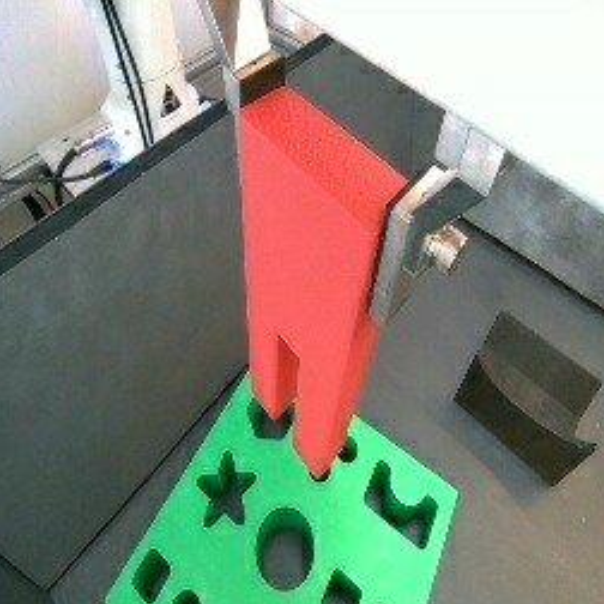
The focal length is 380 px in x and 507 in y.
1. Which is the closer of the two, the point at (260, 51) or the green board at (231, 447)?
point at (260, 51)
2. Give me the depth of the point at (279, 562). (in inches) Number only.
14.4
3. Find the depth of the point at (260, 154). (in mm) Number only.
137
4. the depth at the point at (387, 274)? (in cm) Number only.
11.9
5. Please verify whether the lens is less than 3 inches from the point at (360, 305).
nope
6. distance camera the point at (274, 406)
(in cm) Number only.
23.5
